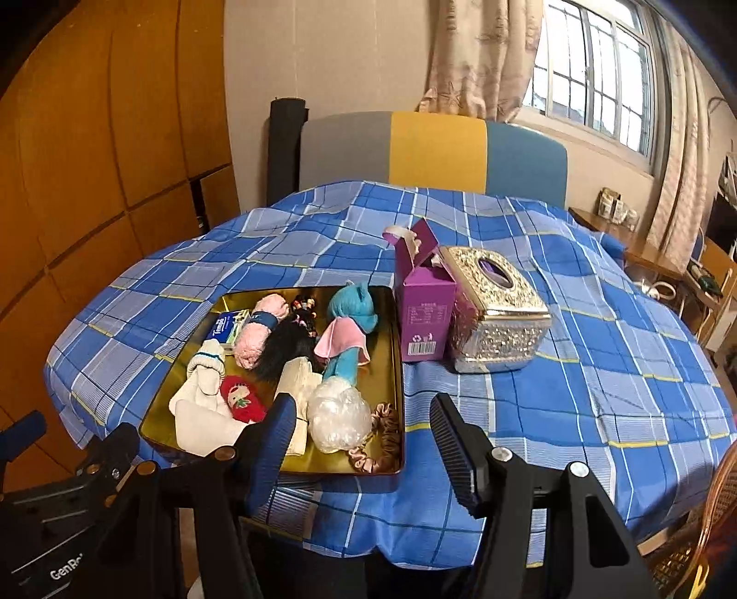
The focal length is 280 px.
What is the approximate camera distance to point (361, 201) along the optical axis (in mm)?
774

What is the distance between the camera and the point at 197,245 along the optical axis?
0.749 meters

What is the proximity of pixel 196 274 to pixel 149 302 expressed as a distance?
0.139 metres

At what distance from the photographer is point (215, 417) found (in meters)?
0.246

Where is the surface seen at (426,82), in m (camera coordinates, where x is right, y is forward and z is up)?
(0.288, 0.905, 1.075)

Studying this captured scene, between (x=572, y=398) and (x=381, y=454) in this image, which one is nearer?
(x=381, y=454)

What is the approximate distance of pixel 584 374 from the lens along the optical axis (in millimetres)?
332

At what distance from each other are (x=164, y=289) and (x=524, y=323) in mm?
720

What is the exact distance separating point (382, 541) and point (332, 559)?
6.5cm

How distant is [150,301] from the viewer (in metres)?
0.518

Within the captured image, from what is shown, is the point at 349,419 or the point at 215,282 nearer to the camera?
the point at 349,419

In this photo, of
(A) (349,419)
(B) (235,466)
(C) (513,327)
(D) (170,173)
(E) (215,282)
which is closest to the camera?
(B) (235,466)

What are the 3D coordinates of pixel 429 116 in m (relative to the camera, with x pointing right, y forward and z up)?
(0.263, 0.876, 0.808)

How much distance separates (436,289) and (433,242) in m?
0.051

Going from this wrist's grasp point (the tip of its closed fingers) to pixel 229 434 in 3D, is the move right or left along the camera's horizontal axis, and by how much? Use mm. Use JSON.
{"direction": "left", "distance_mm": 129}

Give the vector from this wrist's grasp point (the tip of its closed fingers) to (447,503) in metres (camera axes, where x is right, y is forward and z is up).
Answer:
(0.079, 0.089, -0.133)

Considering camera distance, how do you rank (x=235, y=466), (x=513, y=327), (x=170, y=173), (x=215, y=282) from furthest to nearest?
(x=170, y=173) → (x=215, y=282) → (x=513, y=327) → (x=235, y=466)

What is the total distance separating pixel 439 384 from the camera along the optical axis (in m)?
0.331

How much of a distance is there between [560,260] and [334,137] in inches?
37.12

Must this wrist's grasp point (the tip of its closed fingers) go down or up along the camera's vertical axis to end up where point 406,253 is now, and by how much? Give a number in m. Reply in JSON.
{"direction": "up", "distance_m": 0.117}

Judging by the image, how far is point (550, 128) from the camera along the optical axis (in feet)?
3.067

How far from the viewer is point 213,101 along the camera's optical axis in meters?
0.944

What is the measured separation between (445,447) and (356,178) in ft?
3.650

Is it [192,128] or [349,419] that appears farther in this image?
[192,128]

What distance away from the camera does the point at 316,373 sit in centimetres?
31.5

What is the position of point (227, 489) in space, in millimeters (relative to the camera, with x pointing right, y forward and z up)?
(-36, 60, -45)

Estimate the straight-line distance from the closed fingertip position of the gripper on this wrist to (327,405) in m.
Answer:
0.141
